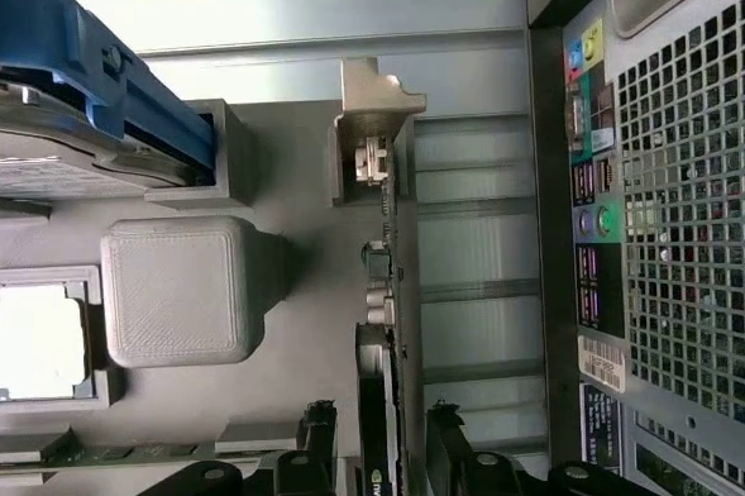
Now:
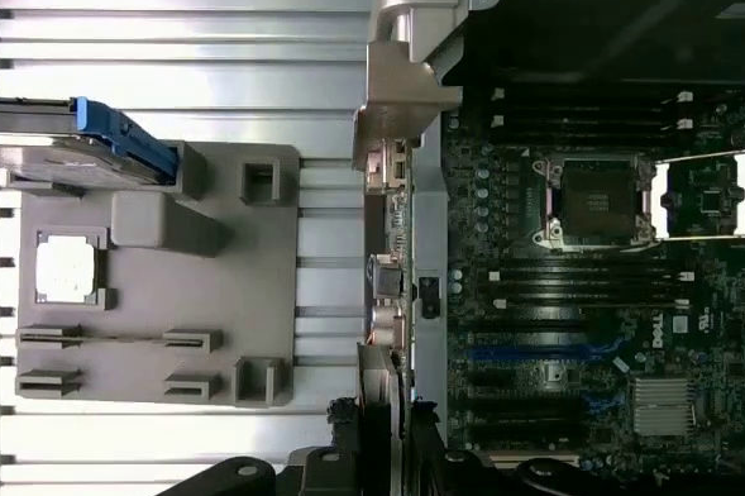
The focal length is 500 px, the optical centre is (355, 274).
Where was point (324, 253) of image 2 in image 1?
[461, 278]
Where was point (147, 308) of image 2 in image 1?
[179, 392]
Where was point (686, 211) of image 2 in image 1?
out of view
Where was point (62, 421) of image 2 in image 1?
out of view
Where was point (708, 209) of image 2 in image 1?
out of view
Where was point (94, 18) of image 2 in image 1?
out of view
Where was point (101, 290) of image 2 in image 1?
[100, 373]
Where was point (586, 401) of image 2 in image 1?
out of view
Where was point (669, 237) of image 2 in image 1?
out of view
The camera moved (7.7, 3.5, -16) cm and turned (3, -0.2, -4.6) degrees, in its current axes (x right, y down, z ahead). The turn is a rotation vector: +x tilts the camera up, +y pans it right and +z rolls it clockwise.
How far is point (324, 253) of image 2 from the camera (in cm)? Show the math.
In image 1: (461, 278)
Lens distortion: small
Corrected for the turn = (461, 278) rotated by (-3, 0.2, 4.6) degrees = (461, 313)
Parallax in x = 461 − 324 = 137 px
Pixels from centre = 461 − 355 = 106 px
Depth = (focal length × move right − pixels from centre × move ahead) ÷ parallax = (500 × 7.7 − 106 × (-16)) ÷ 137 = (3850 − (-1696)) ÷ 137 = 5546 ÷ 137 = 40.5 cm
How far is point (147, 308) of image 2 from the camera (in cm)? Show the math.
In image 1: (179, 392)
Lens distortion: small
Corrected for the turn = (179, 392) rotated by (-3, 0.2, 4.6) degrees = (169, 405)
Parallax in y = 405 − 308 = 97 px
Pixels from centre = 405 − 274 = 131 px
Depth = (focal length × move down − pixels from centre × move ahead) ÷ parallax = (500 × 3.5 − 131 × (-16)) ÷ 97 = (1750 − (-2096)) ÷ 97 = 3846 ÷ 97 = 39.6 cm
